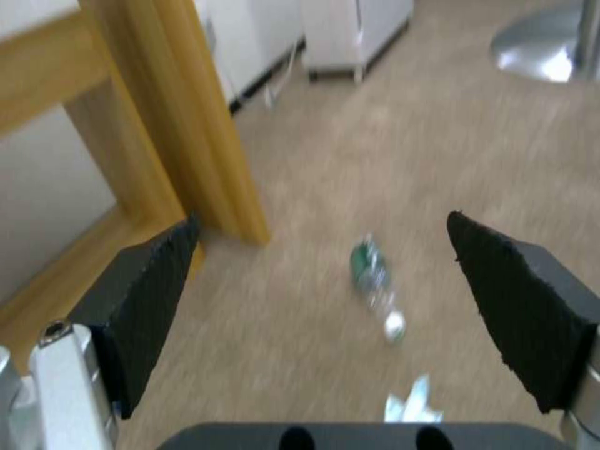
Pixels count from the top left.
what depth is the point at (349,397) at
In mm, please. A rough figure will do. Don't use digits. -> four hundred seventy-one millimetres
How far from the camera would you say the point at (238,232) is, in mm? A rough figure will do. Don't use digits. -> seven hundred ninety-four millimetres
I need the actual distance from the point at (349,397) to the point at (250,247), not the on-screen one. In mm, please. A rough figure will do. Don't use digits. -> three hundred ninety-seven millimetres
Which of the point at (487,370) and the point at (250,247) is the camera farther from? -> the point at (250,247)
Which one's further back, the point at (89,235) or the point at (261,296)? -> the point at (89,235)
Please report the distance between the lens and the point at (121,212). In mm, please. A rough figure will do. Don't use digits. -> nine hundred sixteen millimetres
